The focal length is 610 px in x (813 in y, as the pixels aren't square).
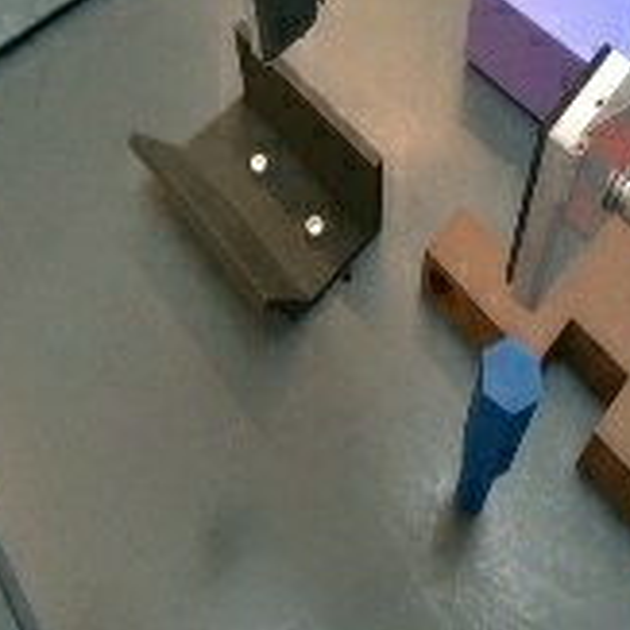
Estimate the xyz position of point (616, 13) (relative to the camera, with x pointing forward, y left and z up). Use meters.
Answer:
(0.336, -0.179, 0.134)

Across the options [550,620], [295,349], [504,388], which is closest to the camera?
[504,388]

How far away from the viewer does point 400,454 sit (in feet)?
0.991

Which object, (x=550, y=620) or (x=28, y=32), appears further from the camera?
(x=28, y=32)

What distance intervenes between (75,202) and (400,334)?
208 millimetres

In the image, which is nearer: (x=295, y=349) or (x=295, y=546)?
(x=295, y=546)

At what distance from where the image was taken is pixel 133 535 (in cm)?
29.8

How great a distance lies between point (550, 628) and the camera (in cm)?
26.6

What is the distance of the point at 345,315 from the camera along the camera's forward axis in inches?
13.18

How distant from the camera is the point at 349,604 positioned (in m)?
0.278

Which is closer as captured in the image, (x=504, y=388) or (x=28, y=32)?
(x=504, y=388)

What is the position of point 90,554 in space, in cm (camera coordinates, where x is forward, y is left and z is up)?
(29.7, 10.4, -8.4)

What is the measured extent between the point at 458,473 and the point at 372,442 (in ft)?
0.142

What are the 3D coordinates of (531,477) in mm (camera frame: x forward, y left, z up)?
(292, -106, -60)

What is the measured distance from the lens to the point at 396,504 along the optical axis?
293mm

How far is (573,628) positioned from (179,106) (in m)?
0.324

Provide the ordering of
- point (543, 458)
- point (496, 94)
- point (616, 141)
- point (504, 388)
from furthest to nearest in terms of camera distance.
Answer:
point (496, 94) > point (543, 458) > point (504, 388) > point (616, 141)

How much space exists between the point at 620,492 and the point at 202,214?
231 mm

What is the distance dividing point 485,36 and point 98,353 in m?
0.274

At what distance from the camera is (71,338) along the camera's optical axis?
0.342 meters

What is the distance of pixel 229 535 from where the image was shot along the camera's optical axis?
294 millimetres

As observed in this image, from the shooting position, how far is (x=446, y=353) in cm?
32.1

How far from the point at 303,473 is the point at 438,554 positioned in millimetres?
71
